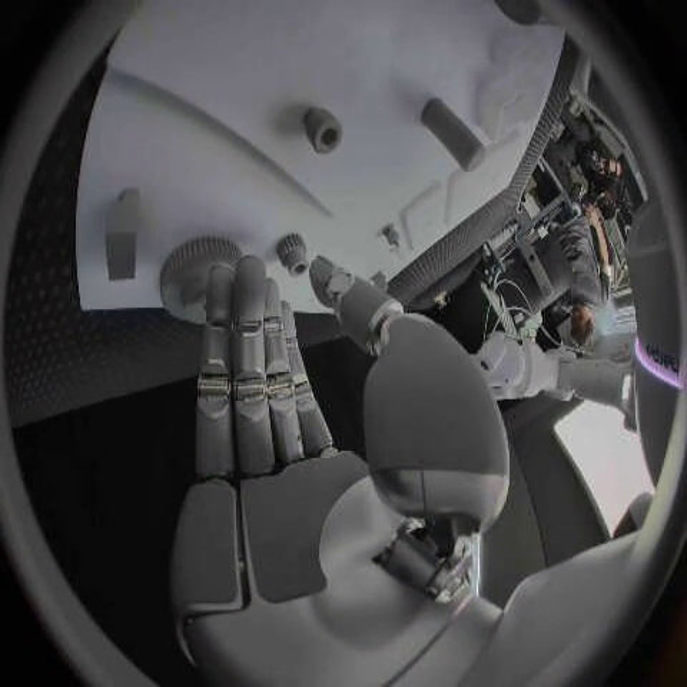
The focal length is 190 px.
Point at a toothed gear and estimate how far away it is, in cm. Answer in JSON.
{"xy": [186, 264], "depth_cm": 8.4}
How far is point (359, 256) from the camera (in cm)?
21.3
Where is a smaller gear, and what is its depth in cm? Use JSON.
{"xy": [294, 251], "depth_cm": 12.9}
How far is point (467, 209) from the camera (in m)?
0.23
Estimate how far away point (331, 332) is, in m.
0.45
